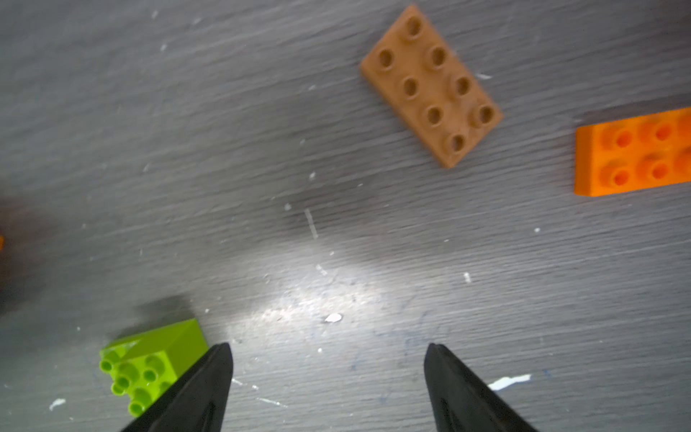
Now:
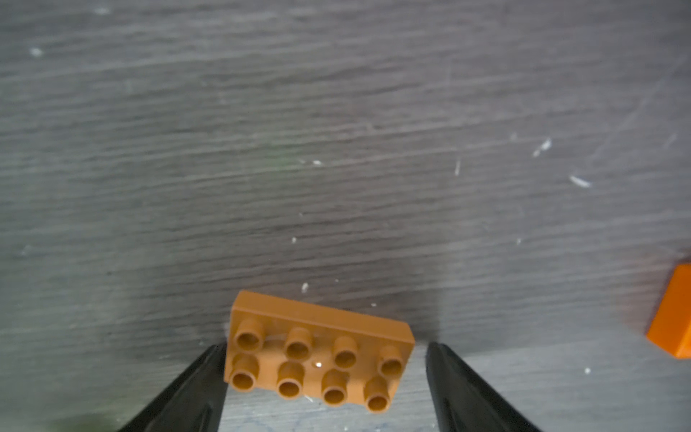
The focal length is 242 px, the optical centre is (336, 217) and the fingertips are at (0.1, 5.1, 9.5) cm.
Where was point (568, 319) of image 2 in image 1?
[506, 184]
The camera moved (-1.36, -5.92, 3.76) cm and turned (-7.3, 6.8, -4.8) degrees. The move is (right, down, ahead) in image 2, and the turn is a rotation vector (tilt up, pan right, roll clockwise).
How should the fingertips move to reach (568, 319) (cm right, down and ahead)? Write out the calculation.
Match in image 1: (506, 184)
Lens distortion: small
Corrected for the turn = (506, 184) rotated by (7.3, -6.8, 4.8) degrees = (472, 168)
Disparity in y = 168 - 319 = -151 px
Pixels from centre = 168 - 217 = -49 px
Depth = (focal length * move down - pixels from centre * move ahead) / disparity = (242 * (-5.92) - (-49) * 3.76) / (-151) = (-1432.64 - (-184.24)) / (-151) = -1248.4 / (-151) = 8.3 cm
Right of the camera ≈ 8.0 cm
Down from the camera ≈ 3.3 cm
Offset = (right, down, depth) - fingertips = (8.0, 3.3, 8.3) - (0.1, 5.1, 9.5) = (7.9, -1.8, -1.2) cm
Between the fingers? no
